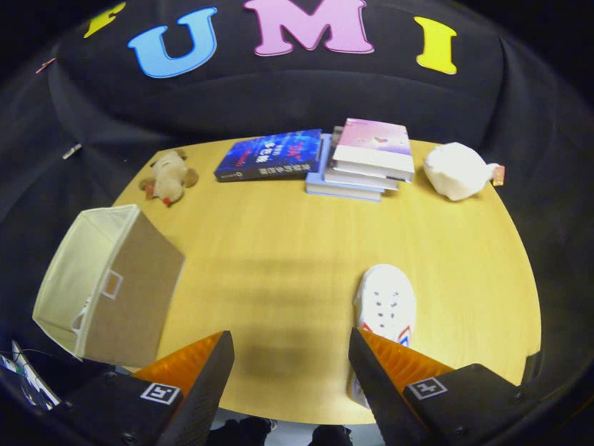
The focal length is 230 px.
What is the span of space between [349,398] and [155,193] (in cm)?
67.6

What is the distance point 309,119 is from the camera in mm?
732

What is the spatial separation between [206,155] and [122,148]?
55.3 centimetres

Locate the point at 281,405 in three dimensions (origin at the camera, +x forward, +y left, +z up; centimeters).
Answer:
(22.6, 2.0, -28.6)

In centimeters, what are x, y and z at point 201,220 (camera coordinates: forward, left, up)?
(50.2, 21.7, 0.9)

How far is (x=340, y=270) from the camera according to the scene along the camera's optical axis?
1.228 feet

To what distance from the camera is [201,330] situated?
322 mm

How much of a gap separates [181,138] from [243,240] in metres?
0.704

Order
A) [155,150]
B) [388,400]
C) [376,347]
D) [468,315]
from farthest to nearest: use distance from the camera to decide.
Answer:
[155,150], [468,315], [376,347], [388,400]

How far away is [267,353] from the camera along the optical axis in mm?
288

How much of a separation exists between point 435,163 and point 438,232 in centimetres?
16.8

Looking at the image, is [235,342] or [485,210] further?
[485,210]

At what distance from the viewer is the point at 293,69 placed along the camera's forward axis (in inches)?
22.71

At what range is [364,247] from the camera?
0.402 meters

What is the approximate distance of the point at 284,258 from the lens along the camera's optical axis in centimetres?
40.5

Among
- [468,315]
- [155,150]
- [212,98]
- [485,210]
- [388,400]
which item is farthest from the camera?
[155,150]

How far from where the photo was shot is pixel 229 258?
41.8 centimetres

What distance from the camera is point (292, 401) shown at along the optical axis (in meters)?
0.230

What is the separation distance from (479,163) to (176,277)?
0.685 meters

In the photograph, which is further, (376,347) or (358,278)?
(358,278)

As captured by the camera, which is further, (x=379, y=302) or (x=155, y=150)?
(x=155, y=150)

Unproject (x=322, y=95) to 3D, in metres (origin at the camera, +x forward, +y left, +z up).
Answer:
(0.646, -0.083, 0.473)

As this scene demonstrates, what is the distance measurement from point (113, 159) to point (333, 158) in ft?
3.393
